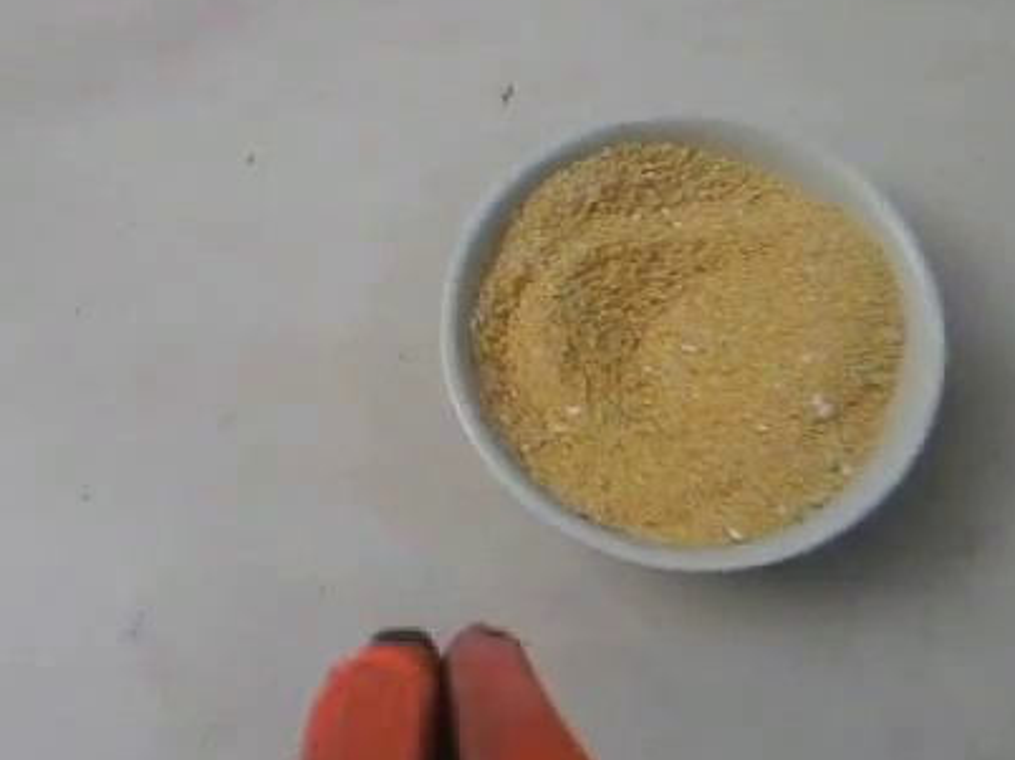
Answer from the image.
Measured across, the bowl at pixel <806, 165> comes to 12.7 centimeters.
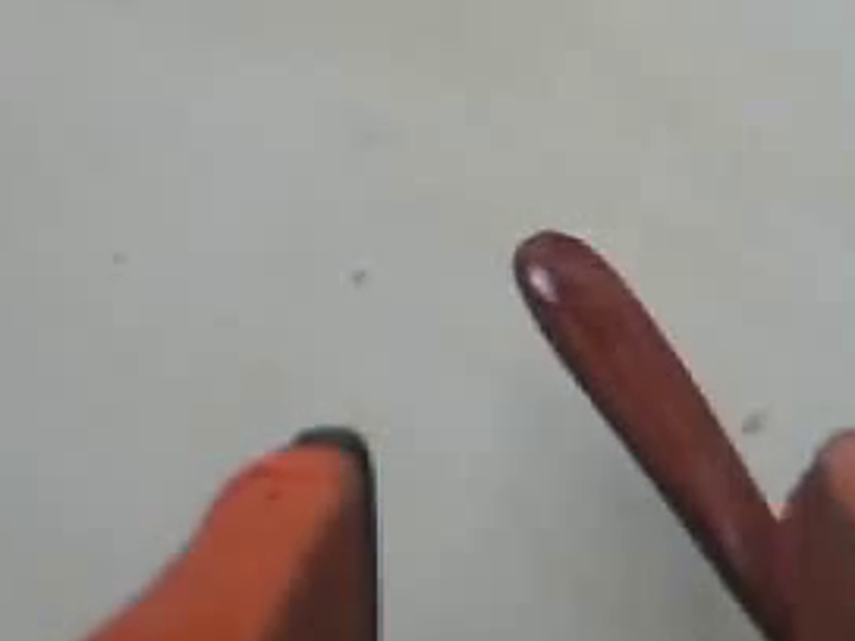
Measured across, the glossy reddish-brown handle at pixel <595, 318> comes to 1.4 centimeters.
